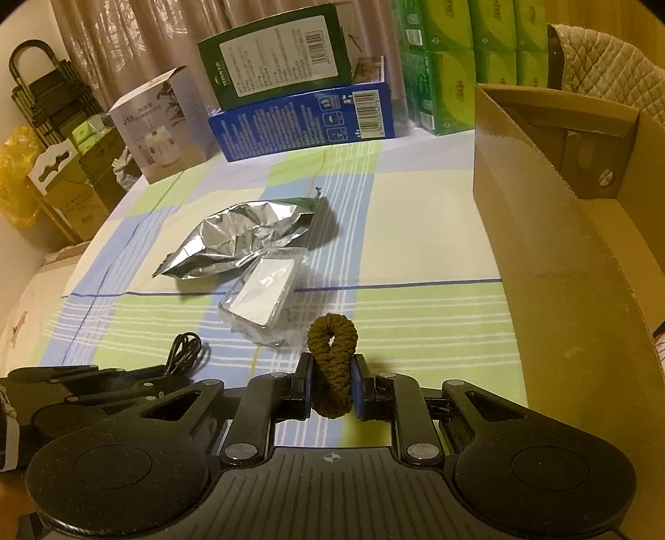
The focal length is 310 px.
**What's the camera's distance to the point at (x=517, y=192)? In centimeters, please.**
~16.6 centimeters

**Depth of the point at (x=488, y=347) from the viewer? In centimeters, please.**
~20.4 centimeters

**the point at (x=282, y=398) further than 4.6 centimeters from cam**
Yep

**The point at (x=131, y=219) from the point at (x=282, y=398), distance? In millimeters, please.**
~509 millimeters

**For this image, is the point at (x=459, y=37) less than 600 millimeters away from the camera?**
Yep

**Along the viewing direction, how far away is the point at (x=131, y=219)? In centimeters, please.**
~44.7 centimeters

